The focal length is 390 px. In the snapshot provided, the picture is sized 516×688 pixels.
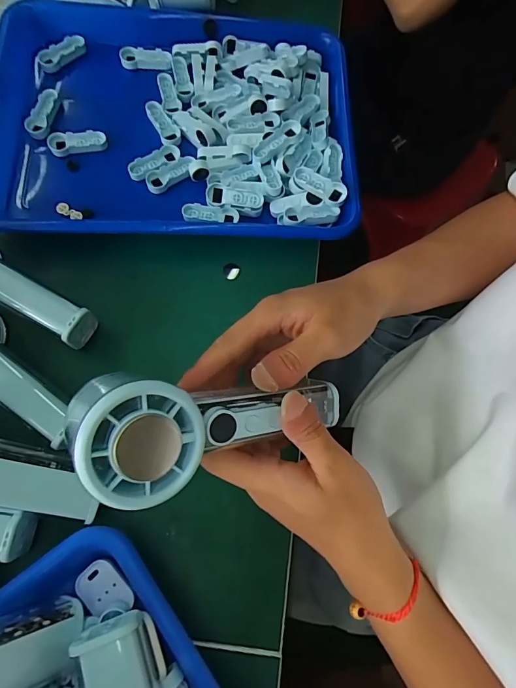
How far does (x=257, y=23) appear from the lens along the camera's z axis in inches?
15.37

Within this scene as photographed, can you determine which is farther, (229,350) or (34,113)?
(34,113)

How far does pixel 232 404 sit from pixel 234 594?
0.157 metres

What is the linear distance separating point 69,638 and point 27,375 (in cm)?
17.0

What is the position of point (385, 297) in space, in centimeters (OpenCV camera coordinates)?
(8.0, -2.9, 24.7)

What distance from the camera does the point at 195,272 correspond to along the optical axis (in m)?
0.351

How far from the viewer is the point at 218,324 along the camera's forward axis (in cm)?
35.3

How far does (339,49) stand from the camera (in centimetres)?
38.8

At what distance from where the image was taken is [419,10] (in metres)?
0.411

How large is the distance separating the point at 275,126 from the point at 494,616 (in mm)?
395

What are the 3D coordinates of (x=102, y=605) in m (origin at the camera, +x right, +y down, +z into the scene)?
(-0.105, 0.176, 0.265)

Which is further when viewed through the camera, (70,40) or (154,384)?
(70,40)

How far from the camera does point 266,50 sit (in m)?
0.389

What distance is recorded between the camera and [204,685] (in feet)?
0.787

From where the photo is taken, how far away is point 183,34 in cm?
38.3

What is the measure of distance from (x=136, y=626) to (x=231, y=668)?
2.99 inches

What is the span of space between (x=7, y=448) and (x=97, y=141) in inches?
10.75

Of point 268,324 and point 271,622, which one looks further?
point 271,622

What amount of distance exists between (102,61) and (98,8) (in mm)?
42

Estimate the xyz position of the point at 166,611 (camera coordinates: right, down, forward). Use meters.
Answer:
(-0.059, 0.173, 0.253)

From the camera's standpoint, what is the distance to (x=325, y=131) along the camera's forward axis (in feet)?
1.212

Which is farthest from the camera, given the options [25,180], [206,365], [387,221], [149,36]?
[387,221]

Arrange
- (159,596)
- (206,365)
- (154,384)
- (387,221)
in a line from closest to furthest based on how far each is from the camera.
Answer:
(154,384) → (206,365) → (159,596) → (387,221)
